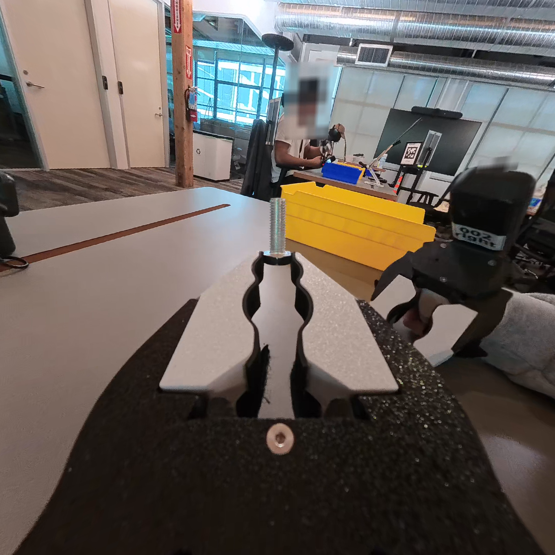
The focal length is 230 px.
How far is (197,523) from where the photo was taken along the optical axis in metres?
0.039

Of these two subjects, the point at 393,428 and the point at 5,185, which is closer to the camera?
the point at 393,428

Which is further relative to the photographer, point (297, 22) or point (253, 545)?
point (297, 22)

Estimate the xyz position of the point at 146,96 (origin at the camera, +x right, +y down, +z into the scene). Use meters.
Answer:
(-2.200, -3.029, 3.907)

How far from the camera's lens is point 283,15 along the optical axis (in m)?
4.169

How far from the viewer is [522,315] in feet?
0.766

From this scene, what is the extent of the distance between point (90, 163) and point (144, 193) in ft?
4.713

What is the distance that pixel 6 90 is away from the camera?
2.558 meters

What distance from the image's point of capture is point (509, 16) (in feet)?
10.381

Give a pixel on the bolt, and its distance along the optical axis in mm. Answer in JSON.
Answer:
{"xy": [277, 228], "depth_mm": 132}

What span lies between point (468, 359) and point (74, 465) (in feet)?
1.141

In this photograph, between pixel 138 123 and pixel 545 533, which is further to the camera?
pixel 138 123

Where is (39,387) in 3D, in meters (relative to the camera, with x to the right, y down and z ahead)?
(-0.162, 0.075, 0.159)

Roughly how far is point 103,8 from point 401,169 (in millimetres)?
5215

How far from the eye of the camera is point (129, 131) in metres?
3.822

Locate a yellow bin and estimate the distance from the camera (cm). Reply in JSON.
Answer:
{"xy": [354, 225], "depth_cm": 42.5}

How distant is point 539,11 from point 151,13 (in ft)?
17.445

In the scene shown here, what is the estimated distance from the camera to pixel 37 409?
0.147m

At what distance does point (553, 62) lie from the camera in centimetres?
419.8
